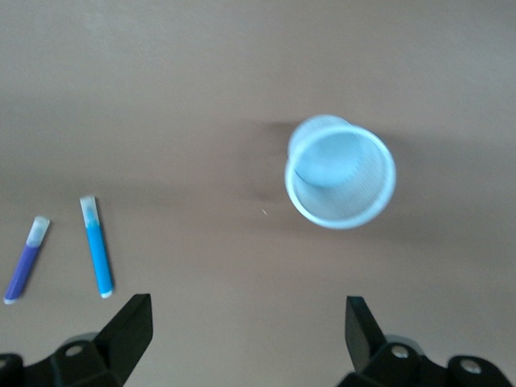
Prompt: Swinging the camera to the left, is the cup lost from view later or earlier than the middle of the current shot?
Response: earlier

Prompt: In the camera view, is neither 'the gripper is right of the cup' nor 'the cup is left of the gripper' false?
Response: no

